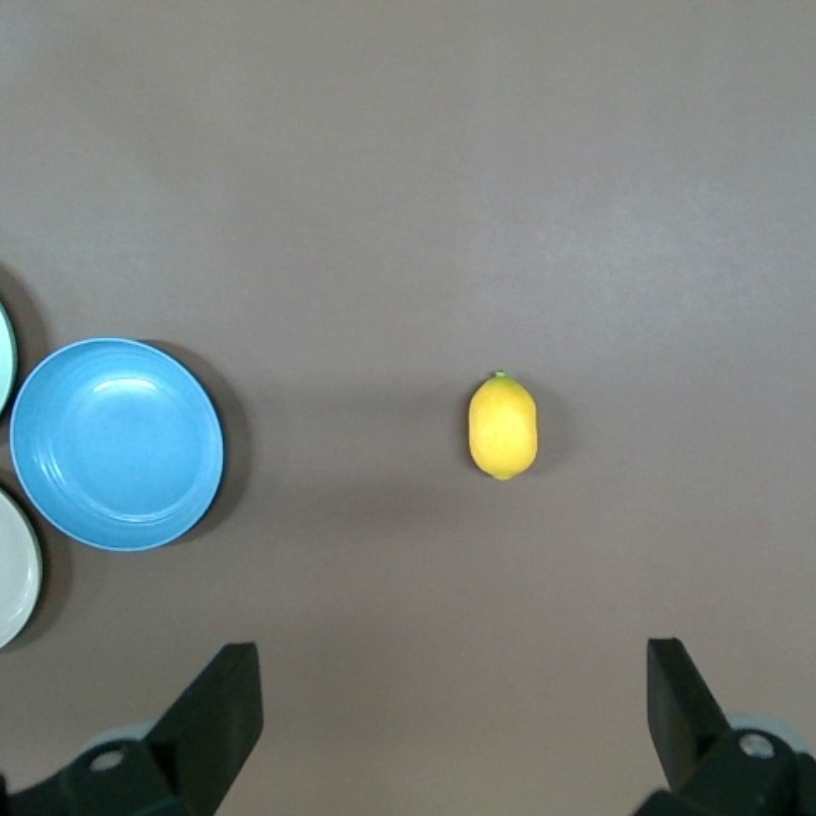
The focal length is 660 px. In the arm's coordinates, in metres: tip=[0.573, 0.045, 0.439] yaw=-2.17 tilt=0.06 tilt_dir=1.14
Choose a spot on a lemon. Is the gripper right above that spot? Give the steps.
Lemon: at (500, 408)
Going straight down, the gripper lands at: (508, 425)
Error right in the picture ≈ -0.007 m
Error up in the picture ≈ 0.014 m
Picture right, in the arm's axes = (cos(yaw), sin(yaw)) = (cos(-2.17), sin(-2.17)) = (-0.564, -0.826)
Picture up, in the arm's axes = (-sin(yaw), cos(yaw)) = (0.826, -0.564)
Move = error right × picture right + error up × picture up = -0.007 × (-0.564, -0.826) + 0.014 × (0.826, -0.564) = (0.016, -0.002) m
New position = tip + move = (0.573, 0.045) + (0.016, -0.002) = (0.589, 0.043) m
Distance to move = √(0.016² + (-0.002)²) = 0.016 m
Lined up (within 0.02 m)? 0.016 < 0.02, so yes
